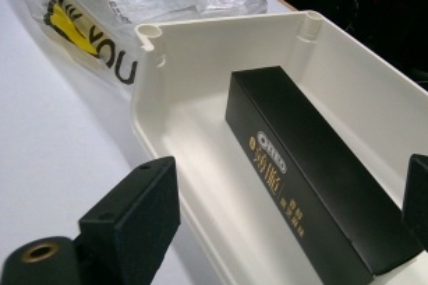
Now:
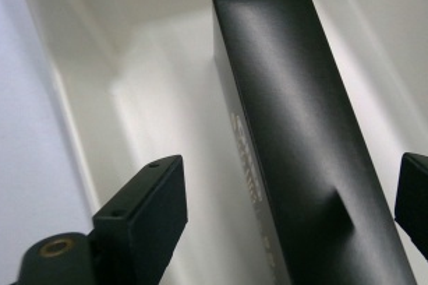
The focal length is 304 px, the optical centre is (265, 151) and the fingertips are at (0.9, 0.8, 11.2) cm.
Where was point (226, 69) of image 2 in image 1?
[245, 112]
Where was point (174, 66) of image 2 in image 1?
[200, 125]
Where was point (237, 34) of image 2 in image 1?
[254, 89]
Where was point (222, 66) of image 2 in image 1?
[235, 117]
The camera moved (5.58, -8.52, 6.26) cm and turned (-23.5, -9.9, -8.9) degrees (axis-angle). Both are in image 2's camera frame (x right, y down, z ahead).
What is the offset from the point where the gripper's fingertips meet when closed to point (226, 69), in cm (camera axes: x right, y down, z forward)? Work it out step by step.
Same point in image 1: (245, 112)
Lens distortion: small
With the camera's turn undone = (245, 112) rotated by (23.5, 9.9, 8.9) degrees = (318, -30)
Parallax in y = -30 − 69 = -99 px
Pixels from centre = -30 − 151 = -181 px
Depth = (focal length × move down − pixels from centre × move ahead) ÷ parallax = (304 × (-8.52) − (-181) × 6.26) ÷ (-99) = (-2590.08 − (-1133.06)) ÷ (-99) = -1457.02 ÷ (-99) = 14.7 cm
Right of the camera = (x − centre x) × depth ÷ focal length = (226 − 265) × 14.7 ÷ 304 = -1.9 cm
Down from the camera = (y − centre y) × depth ÷ focal length = (69 − 151) × 14.7 ÷ 304 = -4.0 cm
Offset = (right, down, depth) − fingertips = (-1.9, -4.0, 14.7) − (0.9, 0.8, 11.2) = (-2.8, -4.8, 3.5) cm
Would closing now pinch that exact spot? no
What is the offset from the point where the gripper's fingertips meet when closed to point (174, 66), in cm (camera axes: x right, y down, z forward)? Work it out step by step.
Same point in image 1: (200, 125)
Lens distortion: small
With the camera's turn undone = (200, 125) rotated by (23.5, 9.9, 8.9) degrees = (265, -18)
Parallax in x = 265 − 174 = 91 px
Pixels from centre = 265 − 265 = 0 px
Depth = (focal length × move right − pixels from centre × move ahead) ÷ parallax = (304 × 5.58 − 0 × 6.26) ÷ 91 = (1696.32 − 0) ÷ 91 = 1696.32 ÷ 91 = 18.6 cm
Right of the camera = (x − centre x) × depth ÷ focal length = (174 − 265) × 18.6 ÷ 304 = -5.6 cm
Down from the camera = (y − centre y) × depth ÷ focal length = (66 − 151) × 18.6 ÷ 304 = -5.2 cm
Offset = (right, down, depth) − fingertips = (-5.6, -5.2, 18.6) − (0.9, 0.8, 11.2) = (-6.5, -6.0, 7.4) cm
Would closing now pinch that exact spot? no
